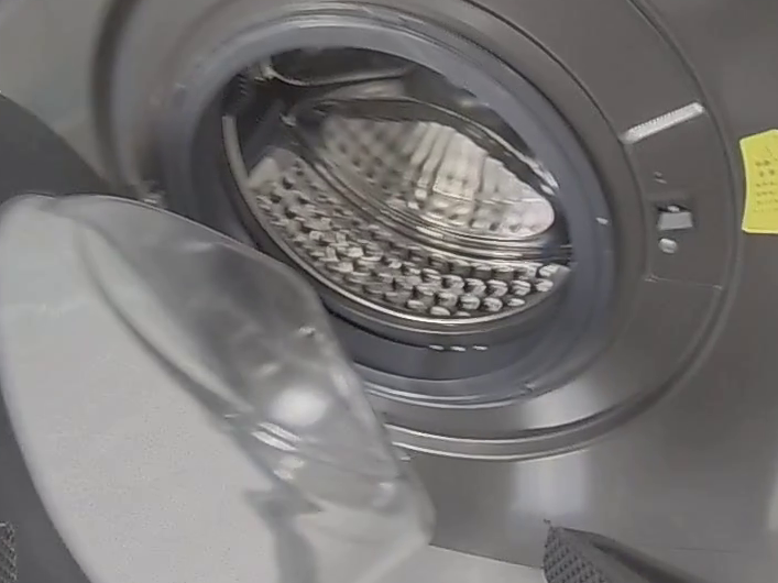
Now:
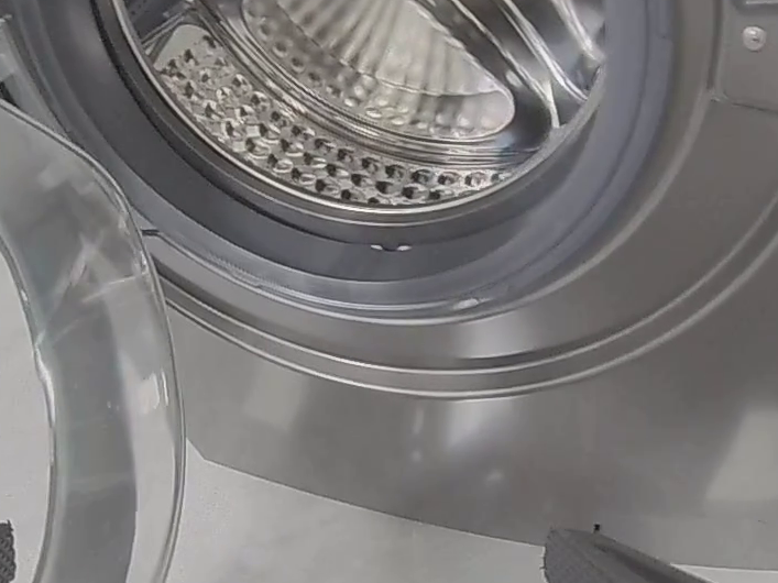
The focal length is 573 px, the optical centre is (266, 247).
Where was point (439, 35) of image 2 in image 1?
[486, 156]
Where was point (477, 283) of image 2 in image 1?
[512, 381]
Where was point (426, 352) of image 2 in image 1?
[482, 427]
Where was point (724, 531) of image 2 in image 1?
[719, 562]
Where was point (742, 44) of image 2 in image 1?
[661, 250]
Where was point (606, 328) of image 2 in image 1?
[597, 414]
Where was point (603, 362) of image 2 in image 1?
[598, 436]
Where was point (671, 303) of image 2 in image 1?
[638, 398]
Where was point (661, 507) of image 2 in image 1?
[664, 543]
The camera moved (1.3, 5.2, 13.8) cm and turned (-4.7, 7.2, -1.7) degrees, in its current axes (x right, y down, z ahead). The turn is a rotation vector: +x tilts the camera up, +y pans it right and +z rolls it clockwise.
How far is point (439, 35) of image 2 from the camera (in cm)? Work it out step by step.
Match in image 1: (486, 156)
Lens distortion: too large to triangulate
Depth by eye ≈ 49.3 cm
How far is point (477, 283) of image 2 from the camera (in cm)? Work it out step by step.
Match in image 1: (512, 381)
Lens distortion: too large to triangulate
Depth by eye ≈ 28.2 cm
